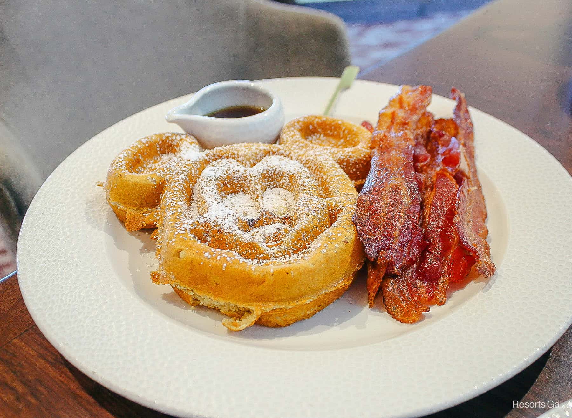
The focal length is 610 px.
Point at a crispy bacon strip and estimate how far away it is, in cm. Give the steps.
Position in the image: (393, 185)
Endpoints: (374, 295), (403, 85)
Size in the image = √((403 - 374)² + (295 - 85)²) = 212 px
Physical size ≈ 12.3 cm
Depth = focal length · physical size / size in the image = 610 · 12.3 / 212 = 35.4 cm
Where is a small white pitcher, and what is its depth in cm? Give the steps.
Position in the image: (234, 126)
Endpoints: (165, 116), (283, 113)
Size in the image = √((283 - 165)² + (116 - 113)²) = 118 px
Physical size ≈ 8.2 cm
Depth = focal length · physical size / size in the image = 610 · 8.2 / 118 = 42.4 cm
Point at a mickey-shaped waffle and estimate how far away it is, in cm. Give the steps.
Position in the image: (254, 232)
Endpoints: (108, 195), (362, 257)
Size in the image = √((362 - 108)² + (257 - 195)²) = 261 px
Physical size ≈ 14.2 cm
Depth = focal length · physical size / size in the image = 610 · 14.2 / 261 = 33.2 cm
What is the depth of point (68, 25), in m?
0.555
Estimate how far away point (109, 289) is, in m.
0.328
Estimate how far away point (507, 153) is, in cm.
43.0
